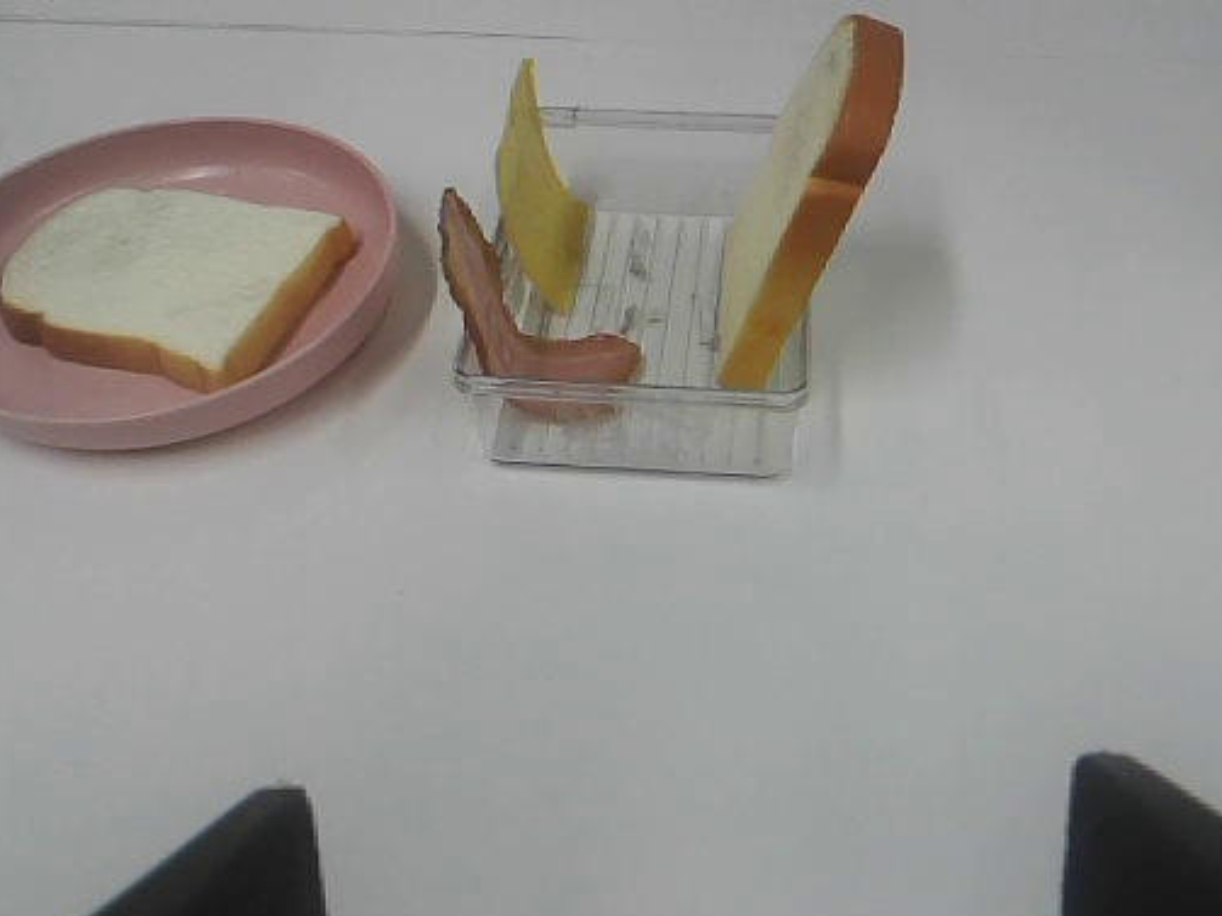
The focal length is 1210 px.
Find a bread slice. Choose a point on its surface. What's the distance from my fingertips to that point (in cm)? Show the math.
Where the fingertips would meet: at (677, 852), depth ≈ 12.0 cm
Bread slice: at (185, 285), depth ≈ 51.6 cm
Forward = object depth - fingertip depth = 51.6 - 12.0 = 39.6 cm
Right of the fingertips ≈ -20.7 cm
Down from the fingertips ≈ -13.8 cm
Distance = sqrt(forward^2 + right^2 + down^2) = sqrt(39.6^2 + (-20.7)^2 + (-13.8)^2) = 46.8 cm
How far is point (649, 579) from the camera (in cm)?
44.6
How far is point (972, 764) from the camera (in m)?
0.395
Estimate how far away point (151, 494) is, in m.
0.475
